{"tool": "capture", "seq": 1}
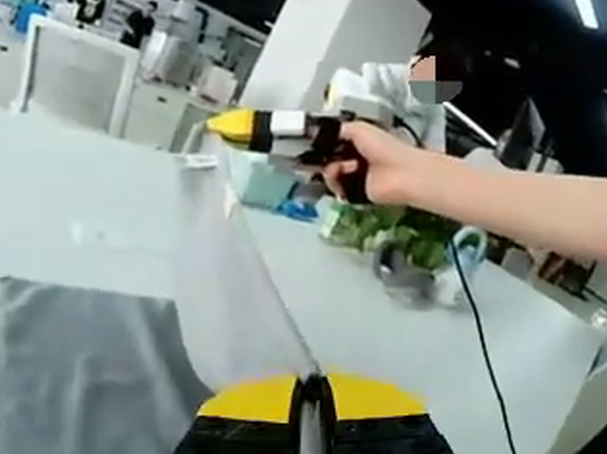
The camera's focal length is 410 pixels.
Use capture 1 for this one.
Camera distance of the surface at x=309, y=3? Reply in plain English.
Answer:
Estimated at 3.56 meters.
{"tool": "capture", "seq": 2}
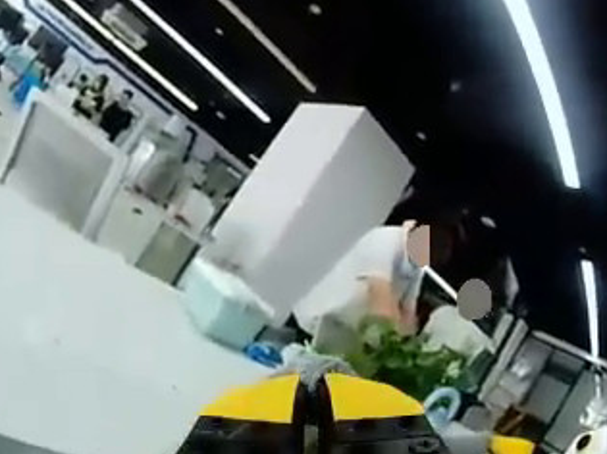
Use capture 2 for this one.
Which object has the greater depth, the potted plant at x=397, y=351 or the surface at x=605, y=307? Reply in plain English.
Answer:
The surface at x=605, y=307 is farther.
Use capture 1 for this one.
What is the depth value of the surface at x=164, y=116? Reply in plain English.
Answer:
2.68 meters or so.
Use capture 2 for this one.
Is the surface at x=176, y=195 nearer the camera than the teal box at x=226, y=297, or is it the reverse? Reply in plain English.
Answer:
The teal box at x=226, y=297 is closest.
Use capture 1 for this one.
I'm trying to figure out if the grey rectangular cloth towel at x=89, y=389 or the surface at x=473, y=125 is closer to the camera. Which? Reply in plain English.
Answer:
The grey rectangular cloth towel at x=89, y=389 is closer.
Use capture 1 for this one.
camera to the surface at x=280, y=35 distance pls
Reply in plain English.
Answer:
Approximately 3.83 meters.
